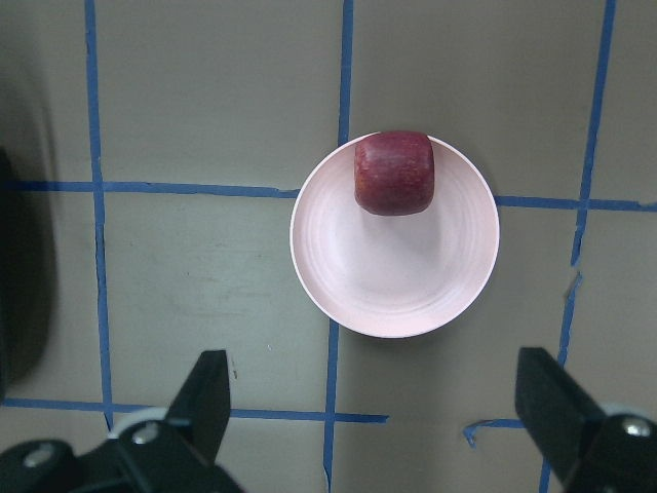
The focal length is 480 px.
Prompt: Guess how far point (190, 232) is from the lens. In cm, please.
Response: 47.9 cm

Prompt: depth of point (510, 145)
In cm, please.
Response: 46.1 cm

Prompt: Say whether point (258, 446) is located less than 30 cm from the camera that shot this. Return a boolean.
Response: false

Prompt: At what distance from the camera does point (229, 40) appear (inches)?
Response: 17.6 in

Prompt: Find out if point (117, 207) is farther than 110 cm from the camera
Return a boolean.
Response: false

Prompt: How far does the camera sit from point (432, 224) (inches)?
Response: 18.4 in

